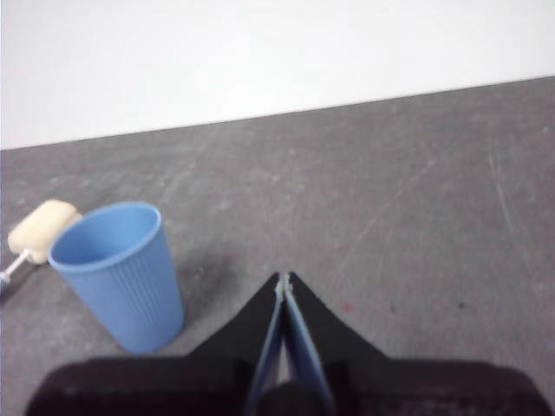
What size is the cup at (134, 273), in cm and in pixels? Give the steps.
Real size: about 12.2 cm
Edges: (85, 215), (181, 327)
Size in pixels = sqrt((181 - 85)^2 + (327 - 215)^2) = 148 px
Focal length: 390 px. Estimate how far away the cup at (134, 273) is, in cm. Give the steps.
Distance from the camera = focal length * real size / size in pixels = 390 * 12.2 / 148 = 32.1 cm
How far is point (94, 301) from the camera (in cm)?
28.2
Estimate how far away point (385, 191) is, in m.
0.465
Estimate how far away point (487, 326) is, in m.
0.288
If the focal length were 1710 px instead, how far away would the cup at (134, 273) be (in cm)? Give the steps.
Distance from the camera = focal length * real size / size in pixels = 1710 * 12.2 / 148 = 141.0 cm
